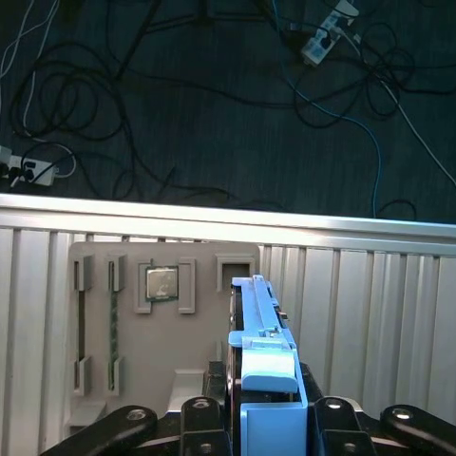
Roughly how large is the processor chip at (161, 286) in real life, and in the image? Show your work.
Actual span: about 3.5 cm
Edges: (161, 267), (162, 299)
Span in pixels = sqrt((162 - 161)^2 + (299 - 267)^2) = 32 px
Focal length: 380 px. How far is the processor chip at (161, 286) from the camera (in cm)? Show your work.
Depth = focal length * actual span / span in pixels = 380 * 3.5 / 32 = 41.6 cm
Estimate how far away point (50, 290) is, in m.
0.410
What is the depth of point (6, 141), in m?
1.192
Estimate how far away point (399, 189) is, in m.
1.245
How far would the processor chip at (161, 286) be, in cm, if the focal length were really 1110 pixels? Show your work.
Depth = focal length * actual span / span in pixels = 1110 * 3.5 / 32 = 121.4 cm
